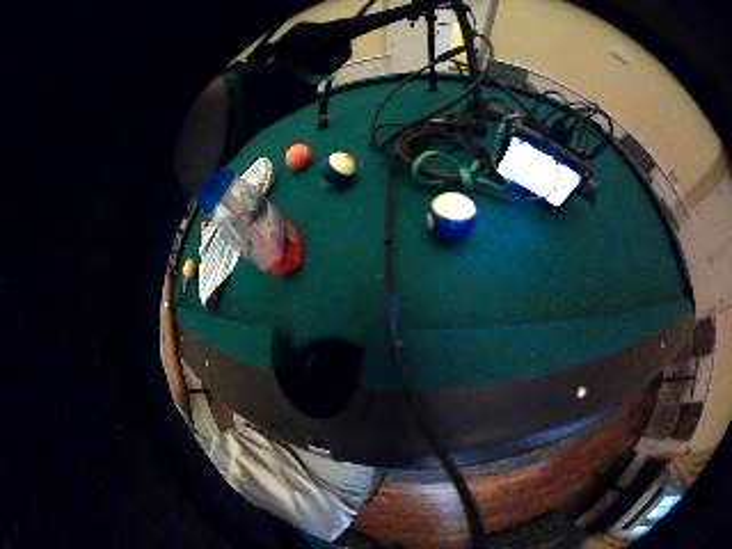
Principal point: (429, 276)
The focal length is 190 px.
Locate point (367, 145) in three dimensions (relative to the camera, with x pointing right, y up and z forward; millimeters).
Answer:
(-134, 284, 325)

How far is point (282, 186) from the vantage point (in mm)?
286

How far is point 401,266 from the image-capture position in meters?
0.234

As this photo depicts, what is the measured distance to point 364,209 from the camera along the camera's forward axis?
258 millimetres

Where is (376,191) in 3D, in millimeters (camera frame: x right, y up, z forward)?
(-84, 137, 272)

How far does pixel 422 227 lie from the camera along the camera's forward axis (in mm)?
251

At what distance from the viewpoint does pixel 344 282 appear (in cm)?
22.5

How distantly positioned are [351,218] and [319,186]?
12.0cm

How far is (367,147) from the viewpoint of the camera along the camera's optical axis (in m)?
0.322

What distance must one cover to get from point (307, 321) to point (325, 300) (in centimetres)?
3.9

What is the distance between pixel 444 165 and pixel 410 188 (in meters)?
0.091

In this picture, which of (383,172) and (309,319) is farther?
(383,172)

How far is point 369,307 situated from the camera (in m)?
0.215

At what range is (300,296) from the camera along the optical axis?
0.217 m

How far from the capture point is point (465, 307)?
0.218 metres

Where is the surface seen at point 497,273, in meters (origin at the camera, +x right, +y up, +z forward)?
(0.089, 0.004, 0.235)

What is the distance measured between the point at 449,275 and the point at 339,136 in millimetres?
445

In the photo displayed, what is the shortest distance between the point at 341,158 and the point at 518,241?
295 mm

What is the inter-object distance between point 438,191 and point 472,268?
0.131 meters
